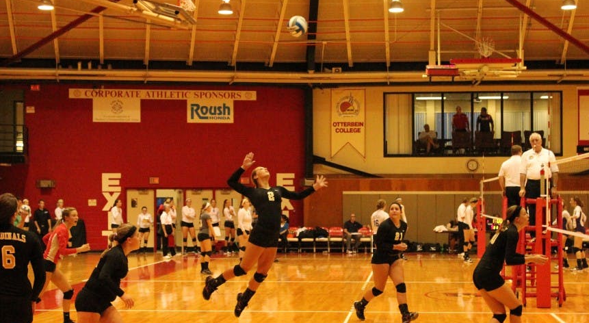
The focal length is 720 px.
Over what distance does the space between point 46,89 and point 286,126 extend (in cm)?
949

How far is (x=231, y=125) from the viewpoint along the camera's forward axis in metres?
28.6

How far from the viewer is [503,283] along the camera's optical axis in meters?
8.52

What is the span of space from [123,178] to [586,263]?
1712 centimetres

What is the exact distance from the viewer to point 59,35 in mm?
25333

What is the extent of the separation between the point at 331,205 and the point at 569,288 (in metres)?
12.9

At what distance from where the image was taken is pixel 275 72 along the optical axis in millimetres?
27487

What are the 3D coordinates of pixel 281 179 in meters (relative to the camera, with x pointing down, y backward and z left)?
(0.72, -28.54, 0.52)

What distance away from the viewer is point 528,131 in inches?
1114

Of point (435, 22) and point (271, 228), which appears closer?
point (271, 228)

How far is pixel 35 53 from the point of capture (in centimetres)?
2784

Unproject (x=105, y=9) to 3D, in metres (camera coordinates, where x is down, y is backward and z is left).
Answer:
(-5.19, -24.44, 6.43)

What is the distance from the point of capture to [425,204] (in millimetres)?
27171

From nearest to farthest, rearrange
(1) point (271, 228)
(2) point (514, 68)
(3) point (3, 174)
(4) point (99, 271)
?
(4) point (99, 271) < (1) point (271, 228) < (2) point (514, 68) < (3) point (3, 174)

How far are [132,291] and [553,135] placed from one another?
19.0 metres

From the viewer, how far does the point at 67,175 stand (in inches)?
1104

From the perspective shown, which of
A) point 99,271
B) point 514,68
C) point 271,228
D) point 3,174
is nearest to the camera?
point 99,271

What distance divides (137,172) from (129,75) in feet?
12.5

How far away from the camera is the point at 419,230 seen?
27224 mm

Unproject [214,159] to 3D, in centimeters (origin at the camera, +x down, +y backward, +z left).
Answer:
(-7, -2845, 317)

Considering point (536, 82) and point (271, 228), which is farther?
point (536, 82)

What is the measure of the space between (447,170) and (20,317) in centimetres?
2368
